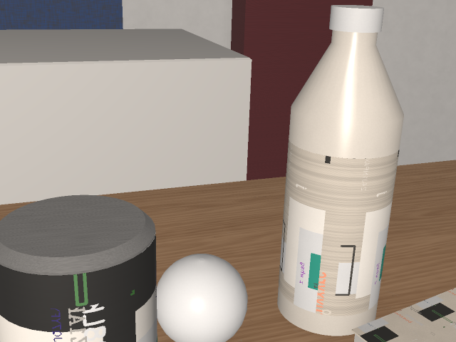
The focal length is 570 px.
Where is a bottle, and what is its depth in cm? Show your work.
Position in the image: (340, 181)
Edges: (330, 335), (355, 5)
Span in pixels = √((355 - 330)² + (335 - 5)²) = 331 px
Physical span ≈ 20.3 cm
Distance = focal length × physical span / span in pixels = 570 × 20.3 / 331 = 35.0 cm
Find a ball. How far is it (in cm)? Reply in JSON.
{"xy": [201, 299], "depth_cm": 31.8}
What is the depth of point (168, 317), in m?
0.324
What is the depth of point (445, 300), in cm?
38.5
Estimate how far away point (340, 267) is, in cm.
34.6
